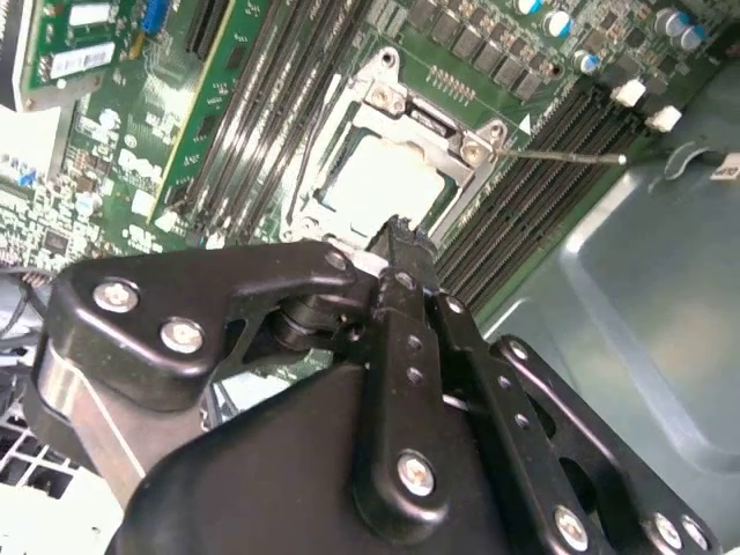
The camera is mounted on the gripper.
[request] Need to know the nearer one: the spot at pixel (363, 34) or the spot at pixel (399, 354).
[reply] spot at pixel (399, 354)
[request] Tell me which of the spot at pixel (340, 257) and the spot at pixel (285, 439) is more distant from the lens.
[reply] spot at pixel (340, 257)
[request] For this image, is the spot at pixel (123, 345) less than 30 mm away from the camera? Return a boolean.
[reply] False
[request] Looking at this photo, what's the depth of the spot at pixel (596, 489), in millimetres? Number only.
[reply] 93
